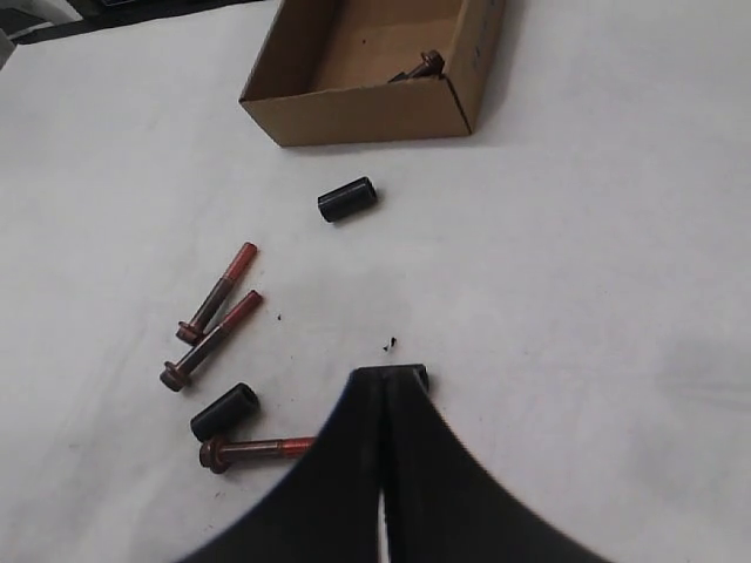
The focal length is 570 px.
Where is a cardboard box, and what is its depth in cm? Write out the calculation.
Location: (353, 112)
Edge pixels: (250, 73), (489, 73)
Apparent span = 489 − 250 = 239 px
Actual span ≈ 15.2 cm
Distance from the camera = focal length × actual span / apparent span = 570 × 15.2 / 239 = 36.3 cm
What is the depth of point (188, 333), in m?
0.338
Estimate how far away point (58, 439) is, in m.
0.352
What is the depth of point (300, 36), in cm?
41.0
